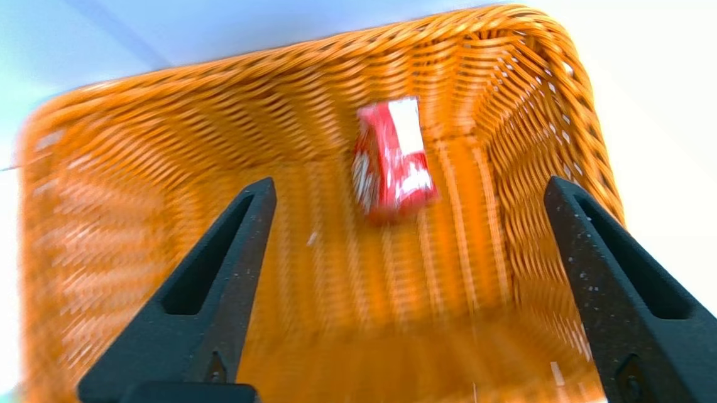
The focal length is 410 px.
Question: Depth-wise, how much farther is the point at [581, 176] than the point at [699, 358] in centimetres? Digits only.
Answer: 11.8

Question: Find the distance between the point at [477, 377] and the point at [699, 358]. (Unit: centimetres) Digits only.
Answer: 13.5

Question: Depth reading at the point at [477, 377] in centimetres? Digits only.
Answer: 19.3

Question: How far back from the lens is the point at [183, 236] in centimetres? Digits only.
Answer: 28.6

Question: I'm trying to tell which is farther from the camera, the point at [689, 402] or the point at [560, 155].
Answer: point at [560, 155]

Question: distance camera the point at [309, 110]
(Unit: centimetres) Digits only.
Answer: 24.4

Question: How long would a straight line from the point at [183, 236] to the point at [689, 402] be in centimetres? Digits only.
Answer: 28.3

